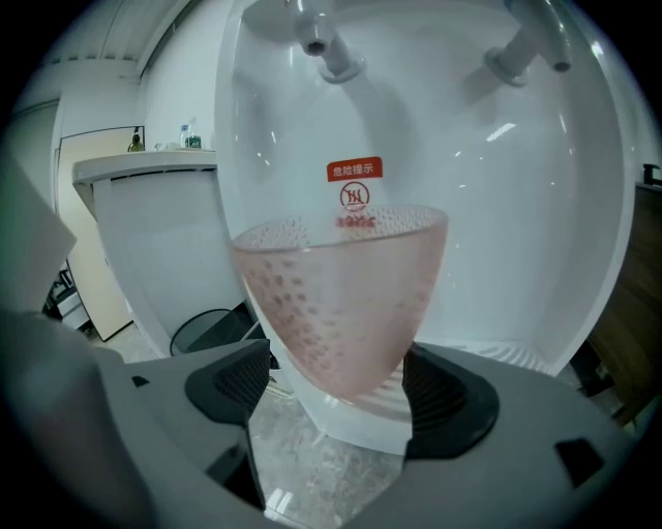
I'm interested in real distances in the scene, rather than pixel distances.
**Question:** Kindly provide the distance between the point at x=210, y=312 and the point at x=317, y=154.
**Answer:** 646 mm

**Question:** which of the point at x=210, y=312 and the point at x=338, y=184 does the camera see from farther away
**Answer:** The point at x=210, y=312

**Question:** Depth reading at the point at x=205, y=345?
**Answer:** 433 mm

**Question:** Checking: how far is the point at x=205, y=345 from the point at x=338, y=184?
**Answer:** 668 mm

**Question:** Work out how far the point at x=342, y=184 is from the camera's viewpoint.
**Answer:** 92 mm

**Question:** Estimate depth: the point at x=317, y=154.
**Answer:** 89 mm

